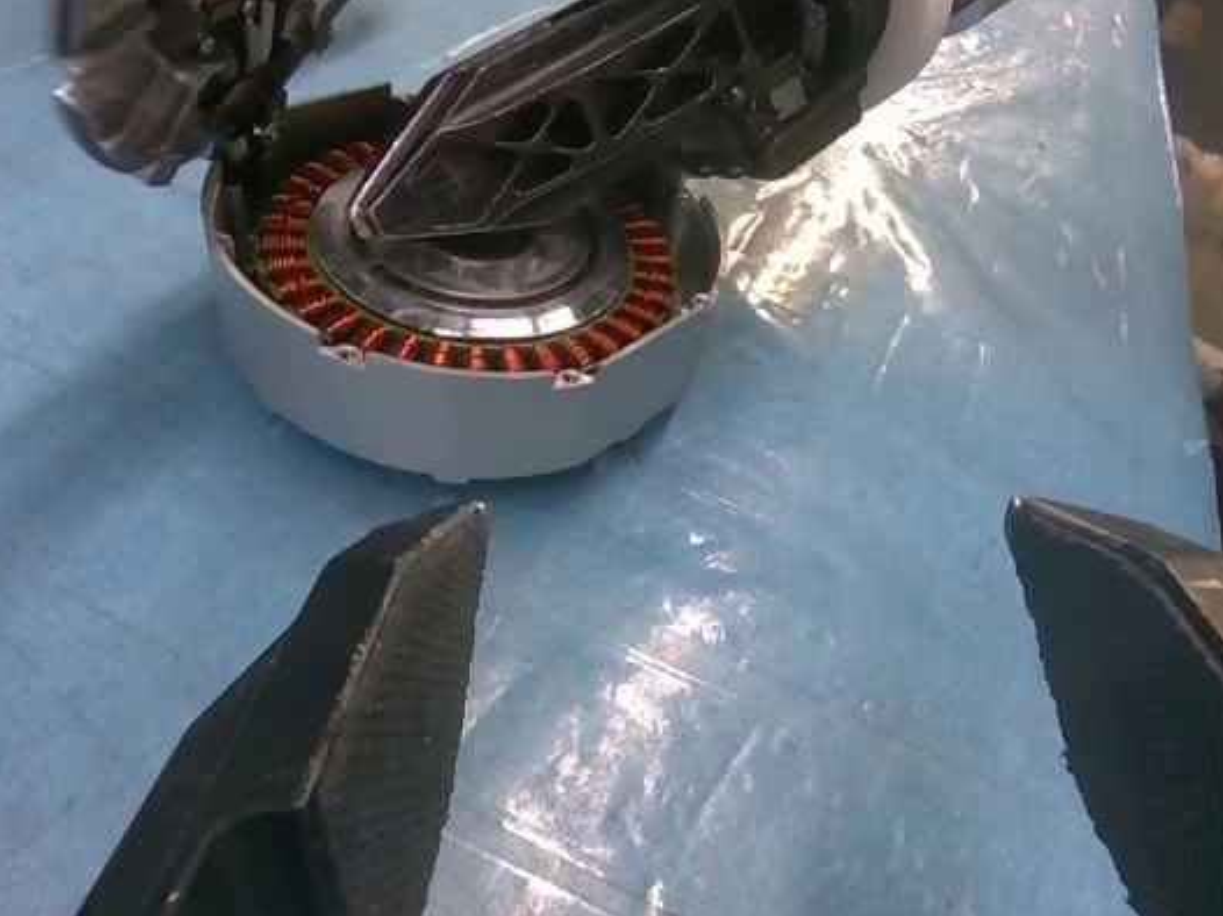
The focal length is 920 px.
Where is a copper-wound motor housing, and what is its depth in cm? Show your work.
Pixel: (496, 391)
Edges: (206, 223), (690, 366)
Size in the image = sqrt((690 - 206)**2 + (366 - 223)**2) = 505 px
Real size ~ 8.3 cm
Distance from the camera = focal length * real size / size in the image = 920 * 8.3 / 505 = 15.1 cm
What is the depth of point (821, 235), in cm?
24.3
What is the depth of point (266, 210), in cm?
15.2
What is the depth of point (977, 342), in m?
0.224
